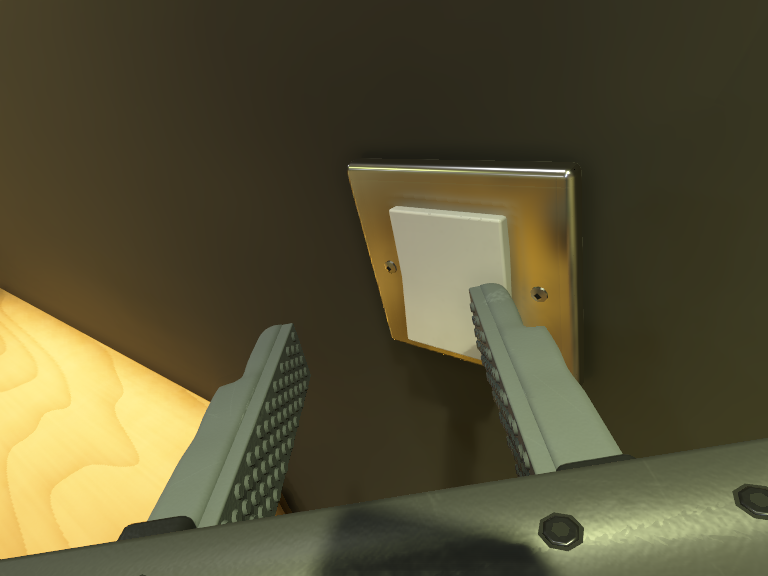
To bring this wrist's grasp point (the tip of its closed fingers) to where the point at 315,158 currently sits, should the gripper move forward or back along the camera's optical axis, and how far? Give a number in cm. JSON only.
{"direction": "forward", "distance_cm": 5.4}

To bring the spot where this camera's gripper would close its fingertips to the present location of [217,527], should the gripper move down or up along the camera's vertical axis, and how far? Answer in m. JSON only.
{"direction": "down", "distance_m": 0.018}

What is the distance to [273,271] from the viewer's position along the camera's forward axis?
0.910ft

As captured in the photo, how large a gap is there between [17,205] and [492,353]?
0.587 m

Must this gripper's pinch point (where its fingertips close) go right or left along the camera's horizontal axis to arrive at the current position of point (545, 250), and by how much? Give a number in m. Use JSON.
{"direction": "right", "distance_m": 0.049}

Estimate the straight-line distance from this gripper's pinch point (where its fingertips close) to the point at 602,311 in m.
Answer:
0.072

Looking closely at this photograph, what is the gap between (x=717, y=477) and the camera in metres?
0.056

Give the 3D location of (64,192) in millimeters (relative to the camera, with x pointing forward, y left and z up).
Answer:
(412, 265, 79)

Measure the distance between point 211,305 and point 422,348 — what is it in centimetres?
18.9

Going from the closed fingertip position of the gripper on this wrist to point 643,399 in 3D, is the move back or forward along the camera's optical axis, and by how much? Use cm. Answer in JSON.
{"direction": "forward", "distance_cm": 2.1}

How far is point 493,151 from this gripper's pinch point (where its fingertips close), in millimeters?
66

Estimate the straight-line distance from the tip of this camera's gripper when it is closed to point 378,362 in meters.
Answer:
0.115

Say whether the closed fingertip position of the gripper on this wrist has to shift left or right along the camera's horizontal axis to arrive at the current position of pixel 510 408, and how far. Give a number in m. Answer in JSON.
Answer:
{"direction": "right", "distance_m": 0.024}

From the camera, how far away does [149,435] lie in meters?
0.463

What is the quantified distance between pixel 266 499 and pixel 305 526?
0.048 m

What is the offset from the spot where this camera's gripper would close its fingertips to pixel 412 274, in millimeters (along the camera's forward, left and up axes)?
(35, -10, 19)

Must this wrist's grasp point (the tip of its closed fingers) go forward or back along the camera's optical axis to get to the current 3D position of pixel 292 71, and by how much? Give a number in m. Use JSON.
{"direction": "forward", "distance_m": 0.035}

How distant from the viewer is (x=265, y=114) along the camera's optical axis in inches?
8.24

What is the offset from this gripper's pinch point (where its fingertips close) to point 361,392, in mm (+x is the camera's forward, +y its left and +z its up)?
(141, 14, -48)

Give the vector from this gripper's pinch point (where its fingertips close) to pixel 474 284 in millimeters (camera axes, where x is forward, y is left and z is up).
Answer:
(19, -30, 15)
